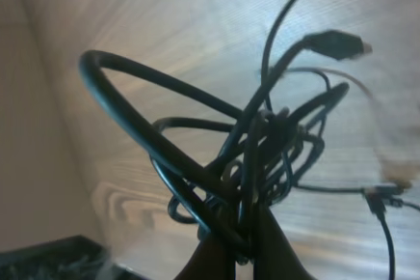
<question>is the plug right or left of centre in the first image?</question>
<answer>right</answer>
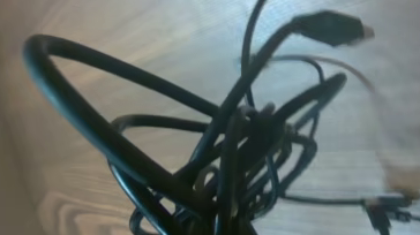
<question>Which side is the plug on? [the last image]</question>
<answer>right</answer>
